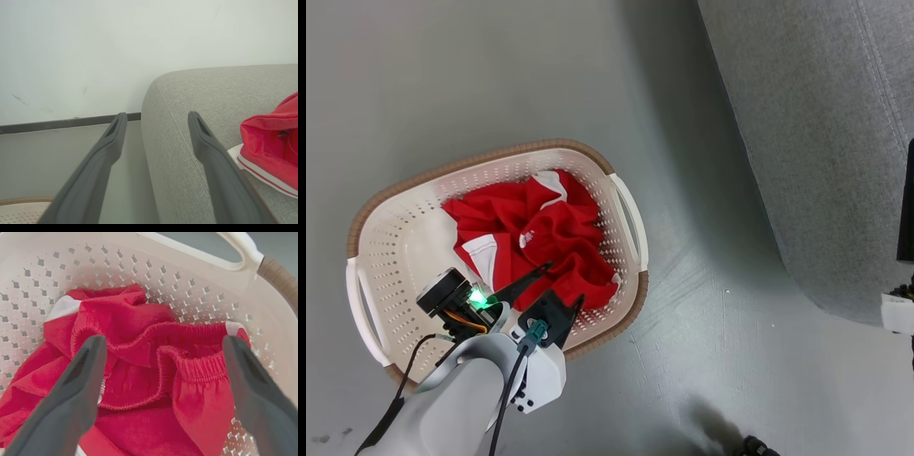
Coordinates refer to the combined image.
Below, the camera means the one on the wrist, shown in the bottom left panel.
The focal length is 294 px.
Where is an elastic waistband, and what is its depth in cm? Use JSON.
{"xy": [172, 367], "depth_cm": 24.4}
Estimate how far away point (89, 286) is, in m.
0.291
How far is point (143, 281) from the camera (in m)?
0.256
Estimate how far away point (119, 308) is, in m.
0.244
